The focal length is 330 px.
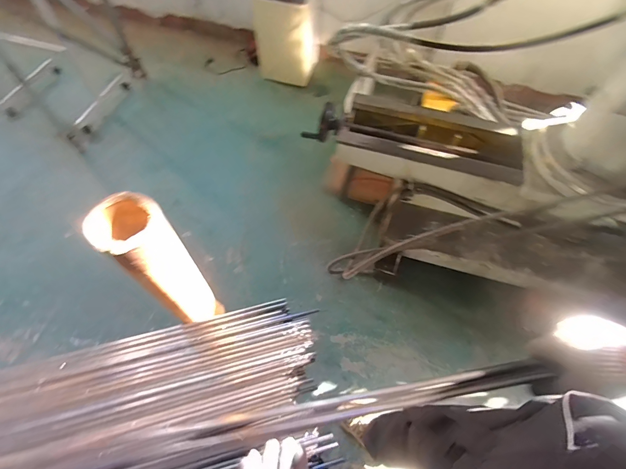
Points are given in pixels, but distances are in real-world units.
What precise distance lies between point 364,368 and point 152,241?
110.9 centimetres

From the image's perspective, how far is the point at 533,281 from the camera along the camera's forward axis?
4.415ft

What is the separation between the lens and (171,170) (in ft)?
6.243

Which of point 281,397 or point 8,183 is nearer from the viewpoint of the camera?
point 281,397

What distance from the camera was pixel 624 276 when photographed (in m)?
1.000

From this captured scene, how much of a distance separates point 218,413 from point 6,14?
7.723 feet

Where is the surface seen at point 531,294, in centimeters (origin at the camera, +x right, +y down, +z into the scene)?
(90.7, 24.9, 136.8)

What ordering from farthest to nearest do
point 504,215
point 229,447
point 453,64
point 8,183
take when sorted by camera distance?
point 8,183 > point 453,64 > point 504,215 > point 229,447

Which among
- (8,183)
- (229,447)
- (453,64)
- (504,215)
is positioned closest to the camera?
(229,447)

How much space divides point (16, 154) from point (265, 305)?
1992 mm

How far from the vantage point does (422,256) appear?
1424mm

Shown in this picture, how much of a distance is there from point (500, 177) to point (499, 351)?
0.725 metres

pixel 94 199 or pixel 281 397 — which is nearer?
pixel 281 397

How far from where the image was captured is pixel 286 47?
6.877 feet

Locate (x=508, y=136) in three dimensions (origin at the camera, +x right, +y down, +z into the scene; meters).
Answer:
(0.681, -0.340, 1.145)

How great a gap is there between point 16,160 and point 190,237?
3.798 feet

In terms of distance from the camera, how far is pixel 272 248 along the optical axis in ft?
5.091

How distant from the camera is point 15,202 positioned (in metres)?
1.681

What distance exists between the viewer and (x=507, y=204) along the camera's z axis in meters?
1.187

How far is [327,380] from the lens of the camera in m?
1.300

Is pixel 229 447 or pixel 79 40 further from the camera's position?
pixel 79 40

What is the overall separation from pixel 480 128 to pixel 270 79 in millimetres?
1588

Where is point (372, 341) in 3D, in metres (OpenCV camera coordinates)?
(0.253, 0.450, 1.385)
